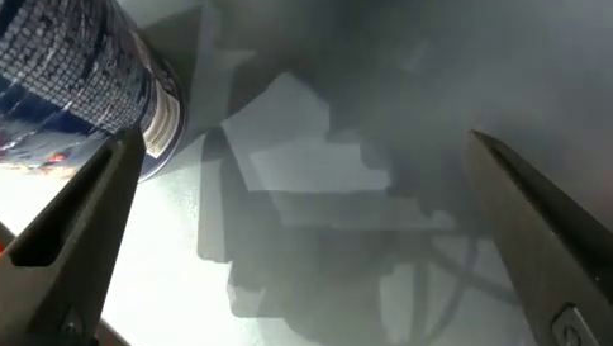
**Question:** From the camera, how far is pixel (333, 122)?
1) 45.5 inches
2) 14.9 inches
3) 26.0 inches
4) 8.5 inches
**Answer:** 4

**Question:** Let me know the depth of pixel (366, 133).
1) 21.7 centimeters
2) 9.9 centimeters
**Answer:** 1

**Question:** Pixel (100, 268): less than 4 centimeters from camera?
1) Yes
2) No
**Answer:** 2

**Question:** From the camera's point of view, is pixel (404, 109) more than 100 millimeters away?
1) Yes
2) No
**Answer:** 1

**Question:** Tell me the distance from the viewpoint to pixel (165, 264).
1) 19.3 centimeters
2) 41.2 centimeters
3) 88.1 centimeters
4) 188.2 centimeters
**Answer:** 1

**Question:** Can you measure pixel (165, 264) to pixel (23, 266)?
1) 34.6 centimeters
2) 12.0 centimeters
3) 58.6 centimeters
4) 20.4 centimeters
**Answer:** 2

